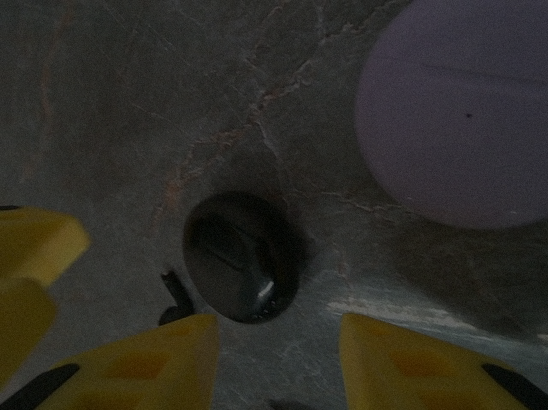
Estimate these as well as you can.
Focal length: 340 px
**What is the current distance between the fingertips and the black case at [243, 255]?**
approx. 25 mm

